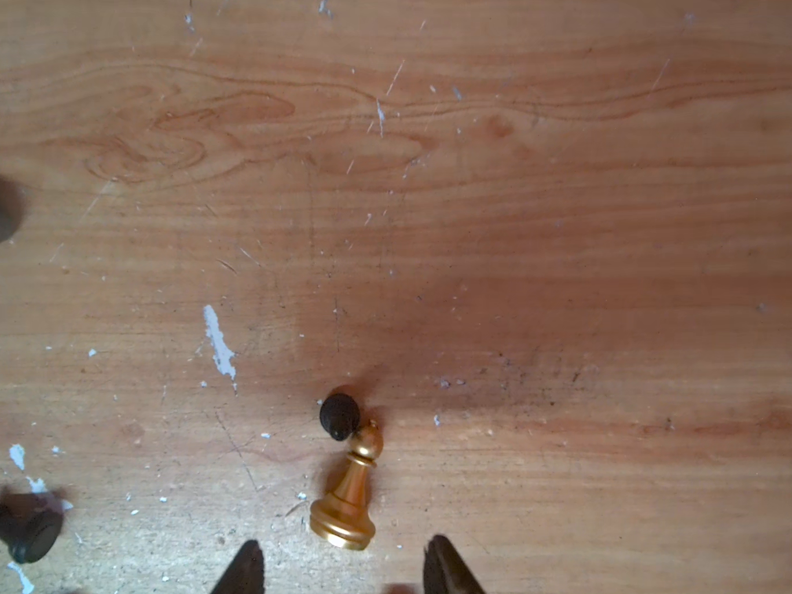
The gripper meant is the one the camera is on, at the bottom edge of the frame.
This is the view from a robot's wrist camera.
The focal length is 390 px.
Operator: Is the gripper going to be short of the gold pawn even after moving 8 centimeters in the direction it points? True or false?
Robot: False.
